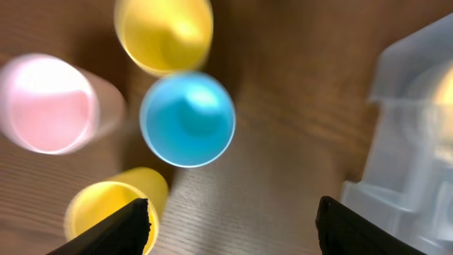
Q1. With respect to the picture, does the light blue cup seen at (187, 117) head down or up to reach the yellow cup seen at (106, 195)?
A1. down

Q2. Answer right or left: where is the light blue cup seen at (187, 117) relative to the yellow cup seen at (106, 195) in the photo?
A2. right

